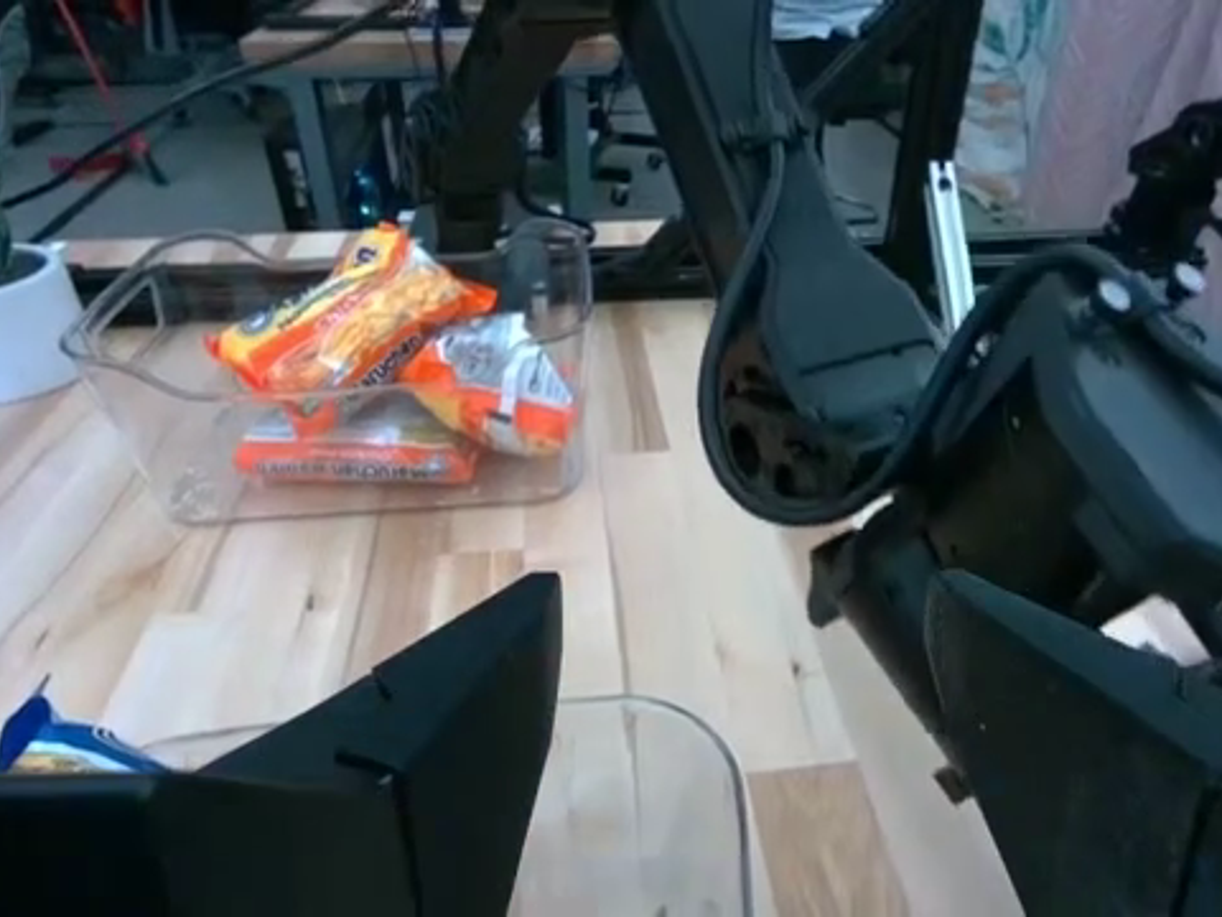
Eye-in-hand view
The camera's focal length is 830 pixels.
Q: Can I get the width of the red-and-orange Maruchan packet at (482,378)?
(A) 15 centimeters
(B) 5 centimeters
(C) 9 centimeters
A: C
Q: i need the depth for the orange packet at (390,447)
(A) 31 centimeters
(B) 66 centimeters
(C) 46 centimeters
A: C
